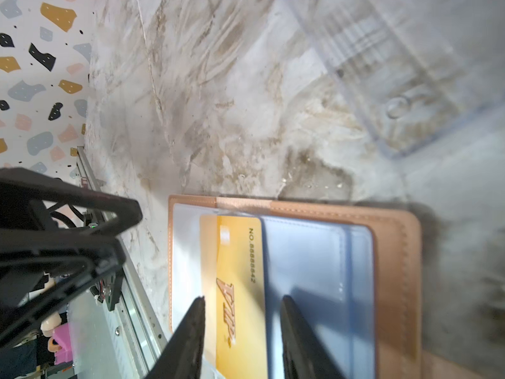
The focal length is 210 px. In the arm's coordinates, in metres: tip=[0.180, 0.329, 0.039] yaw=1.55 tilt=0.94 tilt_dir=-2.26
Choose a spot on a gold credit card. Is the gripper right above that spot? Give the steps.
Gold credit card: pixel (236, 261)
Spot straight below the gripper: (262, 298)
Gap right in the image ≈ -0.017 m
Gap up in the image ≈ 0.014 m
Image right, in the arm's axes = (cos(yaw), sin(yaw)) = (cos(1.55), sin(1.55)) = (0.021, 1.000)
Image up, in the arm's axes = (-sin(yaw), cos(yaw)) = (-1.000, 0.021)
Move = gap right * image right + gap up * image up = -0.017 * (0.021, 1.000) + 0.014 * (-1.000, 0.021) = (-0.014, -0.017) m
New position = tip + move = (0.180, 0.329) + (-0.014, -0.017) = (0.166, 0.312) m
Distance to move = sqrt((-0.014)^2 + (-0.017)^2) = 0.022 m
Lined up (within 0.02 m)? 0.022 >= 0.02, so no
